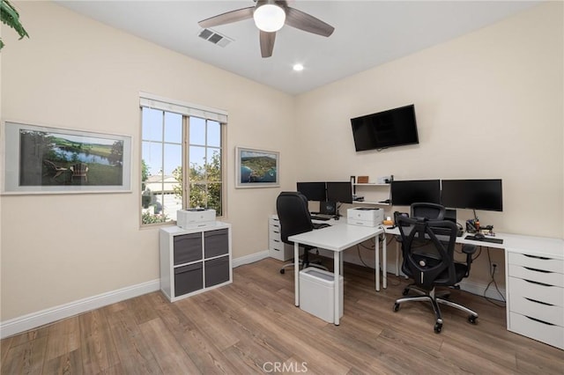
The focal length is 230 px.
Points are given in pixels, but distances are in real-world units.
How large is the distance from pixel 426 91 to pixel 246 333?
353 cm

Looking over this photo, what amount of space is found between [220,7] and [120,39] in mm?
1283

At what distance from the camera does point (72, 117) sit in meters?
2.37

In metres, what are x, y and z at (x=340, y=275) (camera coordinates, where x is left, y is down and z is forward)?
(-0.58, 0.87, 2.31)

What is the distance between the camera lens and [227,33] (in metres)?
2.71

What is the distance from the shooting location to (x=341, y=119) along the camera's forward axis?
3971mm

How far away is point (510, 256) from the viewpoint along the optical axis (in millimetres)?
2039

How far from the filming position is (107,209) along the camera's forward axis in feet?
8.44

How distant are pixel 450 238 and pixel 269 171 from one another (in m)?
2.86

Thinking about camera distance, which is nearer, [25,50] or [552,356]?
[552,356]

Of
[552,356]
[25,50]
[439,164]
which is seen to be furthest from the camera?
[439,164]

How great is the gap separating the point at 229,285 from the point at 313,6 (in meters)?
3.30

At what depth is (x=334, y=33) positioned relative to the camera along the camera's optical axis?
2742 mm

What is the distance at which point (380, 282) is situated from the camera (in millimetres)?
3092

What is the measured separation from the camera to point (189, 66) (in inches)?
127

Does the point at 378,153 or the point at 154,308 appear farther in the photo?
the point at 378,153

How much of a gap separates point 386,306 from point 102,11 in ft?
13.9

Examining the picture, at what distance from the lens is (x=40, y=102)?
2.22 meters

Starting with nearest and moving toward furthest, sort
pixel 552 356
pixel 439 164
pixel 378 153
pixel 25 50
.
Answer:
pixel 552 356 < pixel 25 50 < pixel 439 164 < pixel 378 153

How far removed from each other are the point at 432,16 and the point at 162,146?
3435 mm

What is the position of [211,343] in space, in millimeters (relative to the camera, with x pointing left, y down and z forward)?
(589, 1315, 1974)

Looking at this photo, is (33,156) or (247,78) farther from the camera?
(247,78)

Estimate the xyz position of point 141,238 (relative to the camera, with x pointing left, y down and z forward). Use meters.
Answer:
(1.68, 0.61, 2.81)
